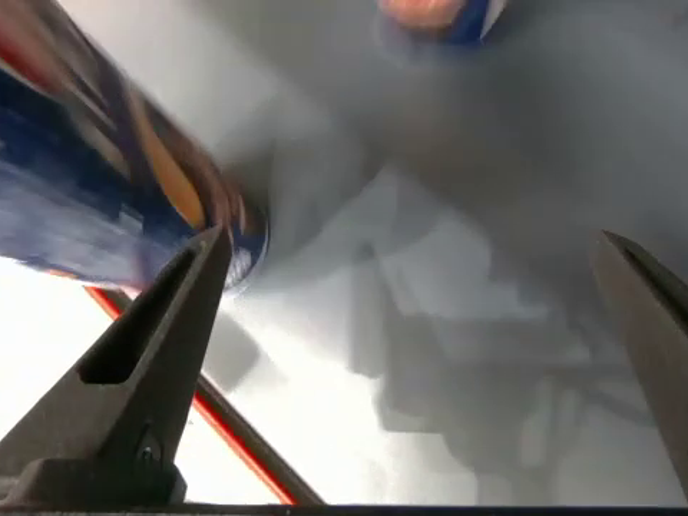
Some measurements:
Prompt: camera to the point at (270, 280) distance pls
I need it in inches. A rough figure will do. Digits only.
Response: 10

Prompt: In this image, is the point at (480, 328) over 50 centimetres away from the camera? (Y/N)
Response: N

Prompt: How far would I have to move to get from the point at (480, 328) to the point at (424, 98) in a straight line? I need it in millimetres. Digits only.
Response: 134

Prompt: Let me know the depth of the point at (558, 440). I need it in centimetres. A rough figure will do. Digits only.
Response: 21

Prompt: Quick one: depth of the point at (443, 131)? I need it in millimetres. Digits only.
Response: 257

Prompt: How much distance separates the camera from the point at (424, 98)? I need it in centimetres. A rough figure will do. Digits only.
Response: 26

